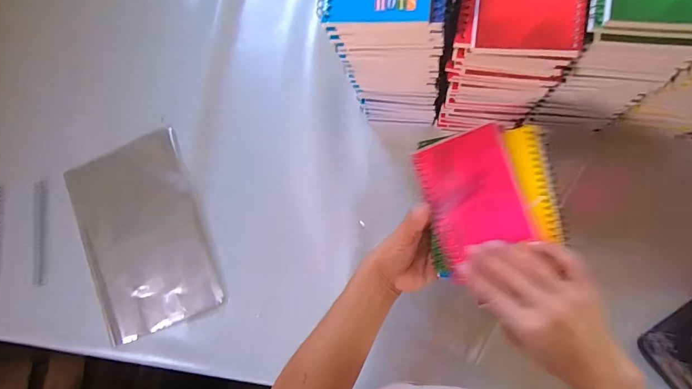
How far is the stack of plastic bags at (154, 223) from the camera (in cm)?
52.9
